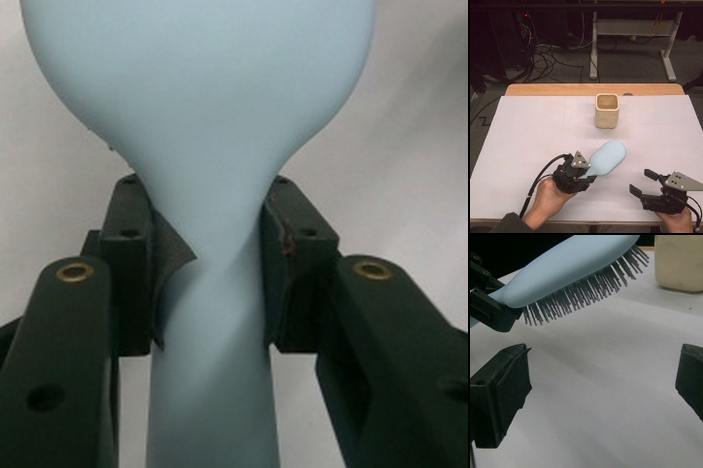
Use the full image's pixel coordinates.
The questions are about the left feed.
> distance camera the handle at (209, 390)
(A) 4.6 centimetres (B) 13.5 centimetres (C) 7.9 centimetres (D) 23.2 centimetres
C
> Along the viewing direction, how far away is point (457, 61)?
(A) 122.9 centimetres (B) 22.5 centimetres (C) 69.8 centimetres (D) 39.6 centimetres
B
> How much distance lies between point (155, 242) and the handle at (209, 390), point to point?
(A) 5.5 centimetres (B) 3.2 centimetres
B
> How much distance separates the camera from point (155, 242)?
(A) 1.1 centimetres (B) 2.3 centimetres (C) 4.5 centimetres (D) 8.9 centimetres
D
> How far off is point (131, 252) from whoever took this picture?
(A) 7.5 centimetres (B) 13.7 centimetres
A
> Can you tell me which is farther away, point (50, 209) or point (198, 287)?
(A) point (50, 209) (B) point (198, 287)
A
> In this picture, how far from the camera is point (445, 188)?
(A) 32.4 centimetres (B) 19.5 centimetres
B
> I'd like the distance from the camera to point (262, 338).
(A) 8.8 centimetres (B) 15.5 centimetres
A
